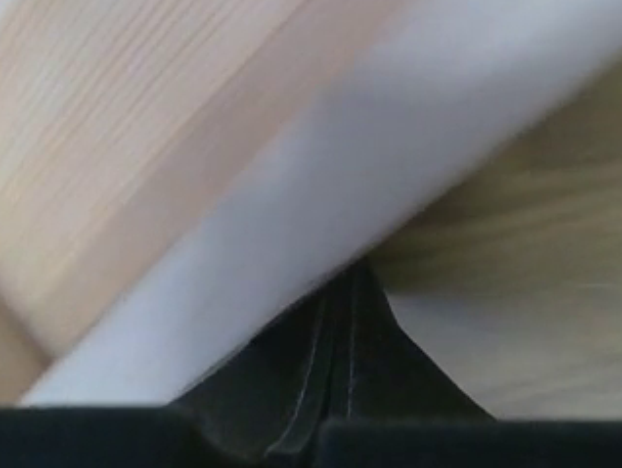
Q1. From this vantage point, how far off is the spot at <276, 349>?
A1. Estimated at 99 millimeters.

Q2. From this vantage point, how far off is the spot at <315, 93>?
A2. Estimated at 140 millimeters.

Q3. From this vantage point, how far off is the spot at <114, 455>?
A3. Estimated at 34 millimeters.

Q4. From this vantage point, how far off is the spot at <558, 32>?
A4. Estimated at 104 millimeters.

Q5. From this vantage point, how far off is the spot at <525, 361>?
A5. Estimated at 146 millimeters.

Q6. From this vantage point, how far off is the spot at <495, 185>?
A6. Estimated at 132 millimeters.

